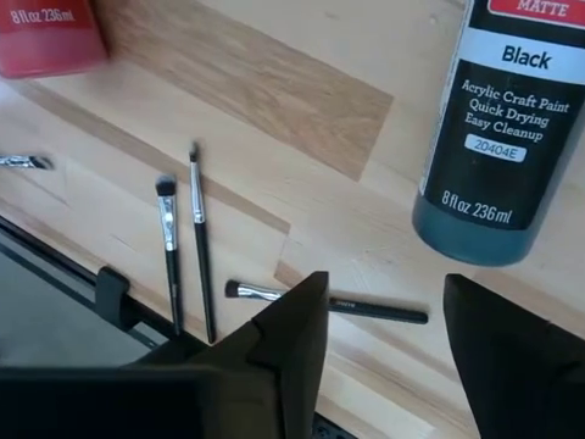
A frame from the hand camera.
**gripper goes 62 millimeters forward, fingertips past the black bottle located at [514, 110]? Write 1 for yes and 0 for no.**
1

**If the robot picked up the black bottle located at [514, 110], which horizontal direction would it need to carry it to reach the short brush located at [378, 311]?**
left

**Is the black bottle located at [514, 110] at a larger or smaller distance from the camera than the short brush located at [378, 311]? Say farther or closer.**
closer

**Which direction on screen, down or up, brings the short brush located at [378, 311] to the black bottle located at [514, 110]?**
up

